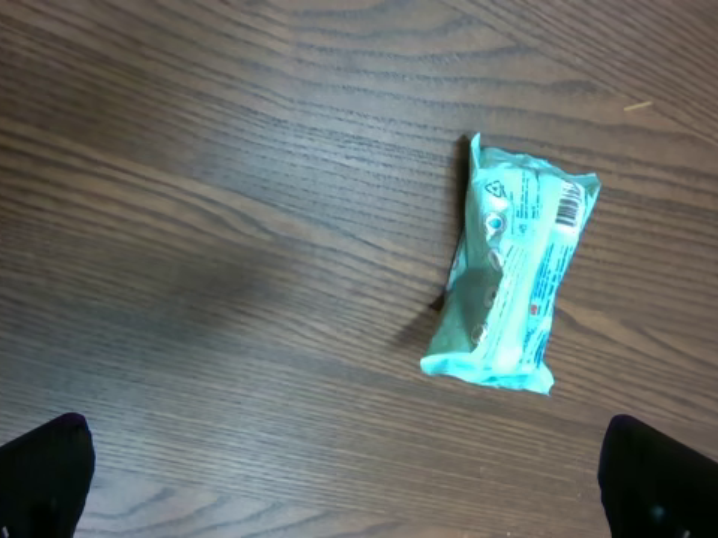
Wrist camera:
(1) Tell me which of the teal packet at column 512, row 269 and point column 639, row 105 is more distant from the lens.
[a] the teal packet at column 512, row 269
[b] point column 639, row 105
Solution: b
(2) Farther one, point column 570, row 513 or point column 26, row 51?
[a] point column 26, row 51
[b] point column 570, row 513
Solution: b
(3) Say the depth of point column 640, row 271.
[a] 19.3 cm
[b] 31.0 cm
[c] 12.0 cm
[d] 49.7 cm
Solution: b
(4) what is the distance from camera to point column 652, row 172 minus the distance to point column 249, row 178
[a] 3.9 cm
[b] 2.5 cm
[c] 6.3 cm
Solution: c
